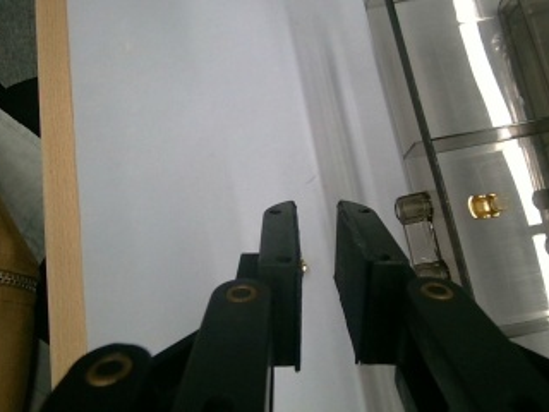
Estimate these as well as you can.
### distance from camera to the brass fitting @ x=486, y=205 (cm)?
~14.0 cm

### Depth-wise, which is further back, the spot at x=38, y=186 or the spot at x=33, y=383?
The spot at x=38, y=186

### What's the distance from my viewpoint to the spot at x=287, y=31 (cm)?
~19.7 cm

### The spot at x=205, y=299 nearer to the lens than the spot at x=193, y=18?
Yes

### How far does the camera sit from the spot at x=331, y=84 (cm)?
~19.1 cm

